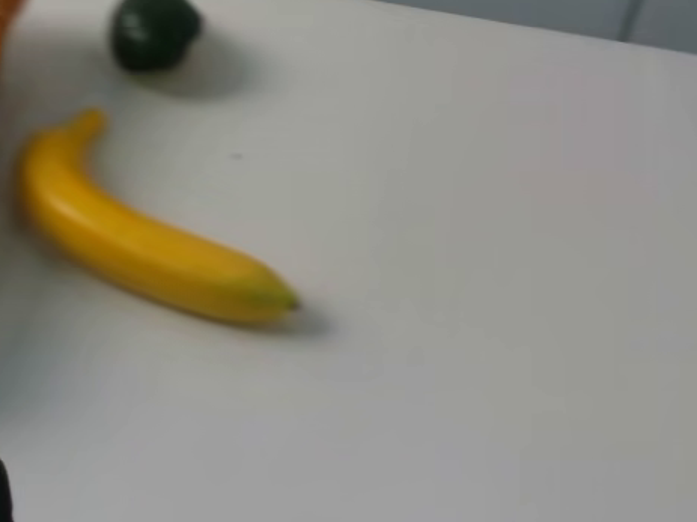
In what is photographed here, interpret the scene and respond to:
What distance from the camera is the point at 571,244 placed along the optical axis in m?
0.516

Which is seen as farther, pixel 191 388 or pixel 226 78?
pixel 226 78

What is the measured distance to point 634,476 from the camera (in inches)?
17.01

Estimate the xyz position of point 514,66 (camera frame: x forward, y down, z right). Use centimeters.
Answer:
(60.9, -12.9, 11.0)

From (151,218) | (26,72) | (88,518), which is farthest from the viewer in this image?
(26,72)

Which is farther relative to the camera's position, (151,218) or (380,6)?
(380,6)

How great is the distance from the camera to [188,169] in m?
0.518

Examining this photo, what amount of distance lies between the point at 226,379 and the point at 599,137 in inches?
11.37

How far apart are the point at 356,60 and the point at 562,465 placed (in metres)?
0.294

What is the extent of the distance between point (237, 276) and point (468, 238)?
0.467 feet

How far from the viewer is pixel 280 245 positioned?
49.1cm

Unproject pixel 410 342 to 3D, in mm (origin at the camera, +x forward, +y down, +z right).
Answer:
(463, 41, 31)

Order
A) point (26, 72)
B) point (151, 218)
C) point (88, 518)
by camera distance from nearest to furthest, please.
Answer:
1. point (88, 518)
2. point (151, 218)
3. point (26, 72)

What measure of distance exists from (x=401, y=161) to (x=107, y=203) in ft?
0.576

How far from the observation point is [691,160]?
0.572 metres

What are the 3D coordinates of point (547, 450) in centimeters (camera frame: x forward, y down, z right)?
(43.4, 8.9, 9.3)

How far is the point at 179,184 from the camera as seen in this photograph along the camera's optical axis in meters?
0.510

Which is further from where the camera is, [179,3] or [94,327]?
[179,3]

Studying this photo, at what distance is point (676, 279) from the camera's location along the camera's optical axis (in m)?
0.510

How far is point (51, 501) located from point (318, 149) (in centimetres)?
24.8

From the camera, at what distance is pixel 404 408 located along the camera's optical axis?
0.439 m

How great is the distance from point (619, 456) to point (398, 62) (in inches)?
11.44

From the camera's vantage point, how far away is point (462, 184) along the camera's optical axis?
0.536m
